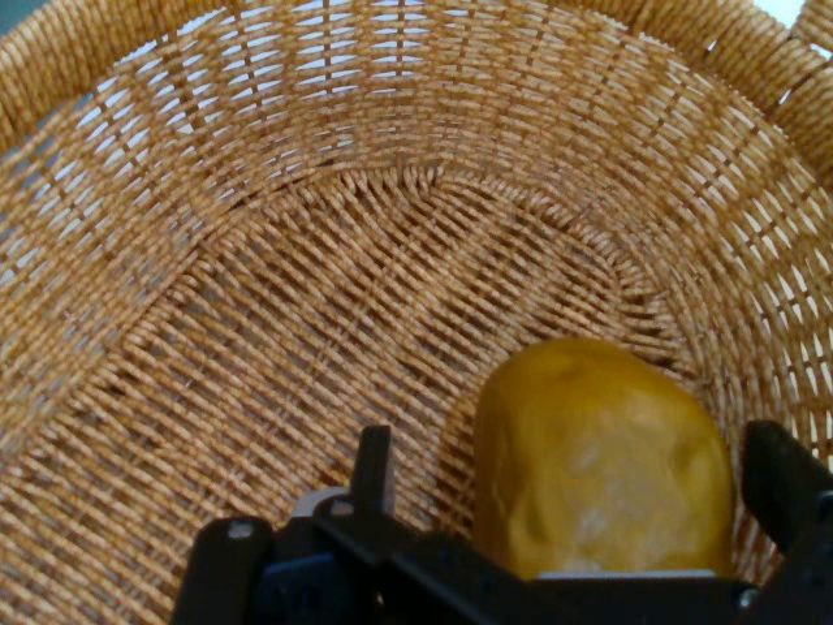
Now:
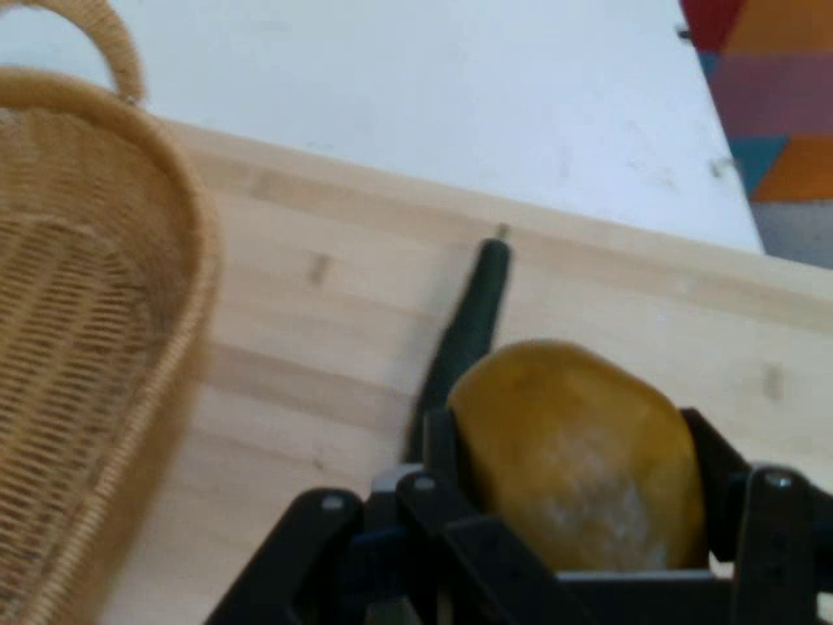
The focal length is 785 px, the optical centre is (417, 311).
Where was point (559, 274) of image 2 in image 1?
out of view
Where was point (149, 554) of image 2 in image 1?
out of view
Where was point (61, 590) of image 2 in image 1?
out of view
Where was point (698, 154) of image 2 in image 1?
out of view
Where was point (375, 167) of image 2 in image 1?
out of view
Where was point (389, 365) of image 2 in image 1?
out of view
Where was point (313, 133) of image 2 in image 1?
out of view
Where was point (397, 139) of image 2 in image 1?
out of view
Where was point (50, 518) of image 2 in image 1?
out of view
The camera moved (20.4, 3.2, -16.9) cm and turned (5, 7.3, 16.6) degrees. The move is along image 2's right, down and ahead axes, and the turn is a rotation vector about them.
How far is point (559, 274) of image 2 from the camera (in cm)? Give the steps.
Same point in image 1: out of view, so can't triangulate
Estimated depth ≈ 43.4 cm
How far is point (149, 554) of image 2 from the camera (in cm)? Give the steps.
Same point in image 1: out of view, so can't triangulate
Estimated depth ≈ 35.4 cm
